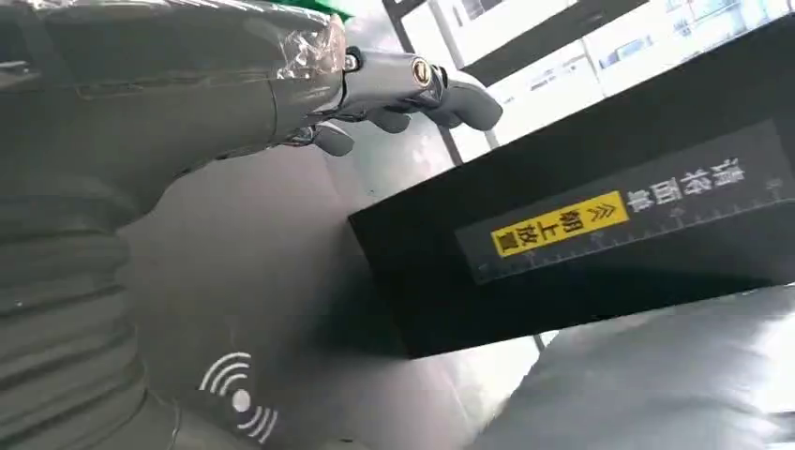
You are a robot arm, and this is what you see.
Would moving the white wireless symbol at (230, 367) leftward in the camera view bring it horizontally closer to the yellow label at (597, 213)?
no
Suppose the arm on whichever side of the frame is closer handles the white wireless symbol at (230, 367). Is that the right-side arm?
no
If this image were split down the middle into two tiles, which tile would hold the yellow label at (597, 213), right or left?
right
